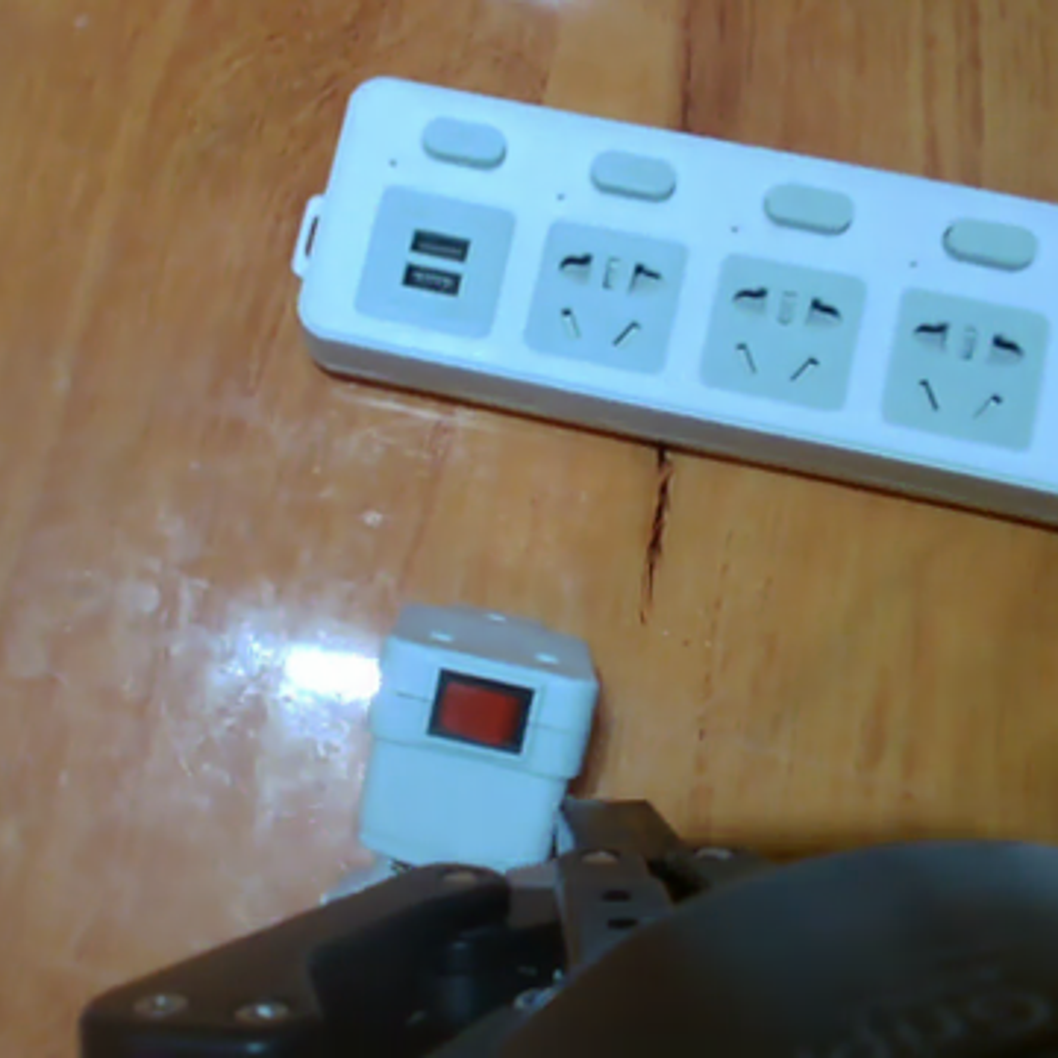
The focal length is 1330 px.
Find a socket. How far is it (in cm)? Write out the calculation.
Pixel: (786, 310)
Opposite edges: (716, 317), (857, 347)
Apparent size = √((857 − 716)² + (347 − 317)²) = 144 px
Actual size ≈ 3.3 cm
Distance from the camera = focal length × actual size / apparent size = 1330 × 3.3 / 144 = 30.5 cm
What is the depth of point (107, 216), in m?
0.363
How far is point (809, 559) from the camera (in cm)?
33.5
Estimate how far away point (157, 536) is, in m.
0.345
